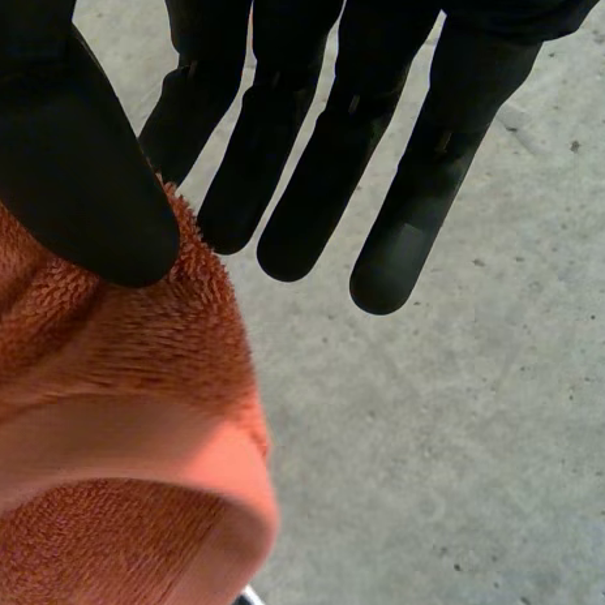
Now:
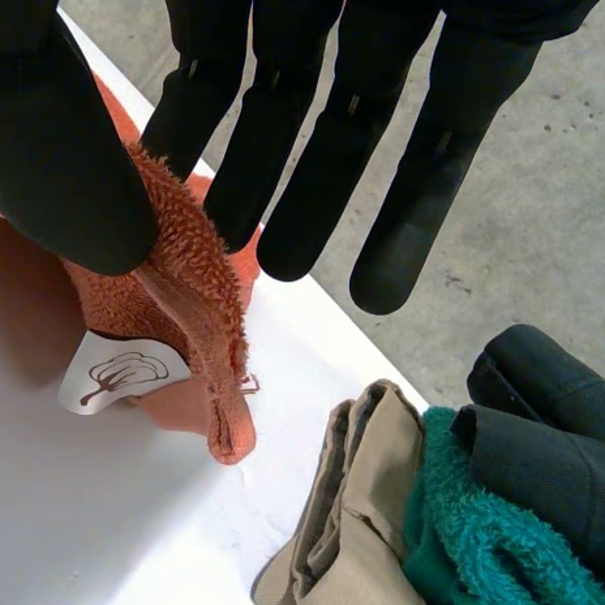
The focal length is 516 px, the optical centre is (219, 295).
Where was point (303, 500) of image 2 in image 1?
out of view
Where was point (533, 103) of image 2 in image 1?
[316, 319]
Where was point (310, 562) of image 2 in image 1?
out of view
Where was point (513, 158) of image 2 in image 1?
[302, 359]
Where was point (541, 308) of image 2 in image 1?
[327, 482]
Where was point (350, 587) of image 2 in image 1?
out of view
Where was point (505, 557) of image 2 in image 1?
out of view
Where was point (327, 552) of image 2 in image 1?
out of view
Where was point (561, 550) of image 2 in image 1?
out of view
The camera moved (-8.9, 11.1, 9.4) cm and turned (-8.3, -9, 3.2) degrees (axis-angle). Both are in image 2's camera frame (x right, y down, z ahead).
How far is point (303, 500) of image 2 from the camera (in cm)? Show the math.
In image 1: out of view, so can't triangulate
Depth ≈ 26.0 cm
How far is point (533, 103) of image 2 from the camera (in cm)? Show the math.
In image 1: (316, 319)
Lens distortion: small
With the camera's turn undone = (316, 319) rotated by (8.3, 9, -3.2) degrees = (403, 235)
Disparity in y = 235 − 103 = 132 px
Pixels from centre = 235 − 295 = -60 px
Depth = (focal length × move down − pixels from centre × move ahead) ÷ disparity = (516 × 11.1 − (-60) × 9.4) ÷ 132 = (5727.6 − (-564)) ÷ 132 = 6291.6 ÷ 132 = 47.7 cm
